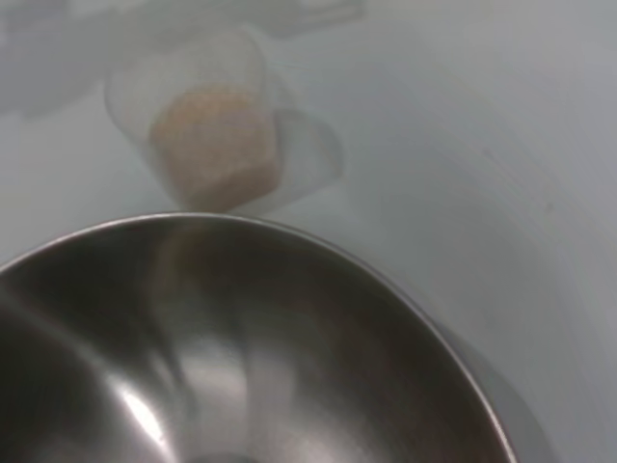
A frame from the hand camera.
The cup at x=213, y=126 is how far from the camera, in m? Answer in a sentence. I'd say 0.266 m.
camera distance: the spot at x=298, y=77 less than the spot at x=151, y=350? No
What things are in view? A shiny bowl and a clear cup with tan contents sit on a pale surface.
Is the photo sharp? No, the photo looks soft and blurry, especially toward the top.
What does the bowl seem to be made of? It seems to be made of shiny metal, probably stainless steel.
